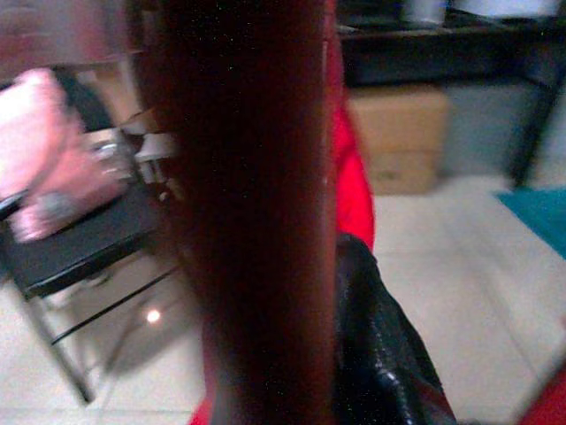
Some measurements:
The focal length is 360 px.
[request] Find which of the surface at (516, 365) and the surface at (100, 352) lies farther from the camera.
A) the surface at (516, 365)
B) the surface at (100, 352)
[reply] B
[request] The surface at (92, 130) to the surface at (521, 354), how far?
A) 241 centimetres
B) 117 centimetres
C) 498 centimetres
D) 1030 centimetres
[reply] B
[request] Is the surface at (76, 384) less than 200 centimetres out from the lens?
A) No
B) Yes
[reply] B
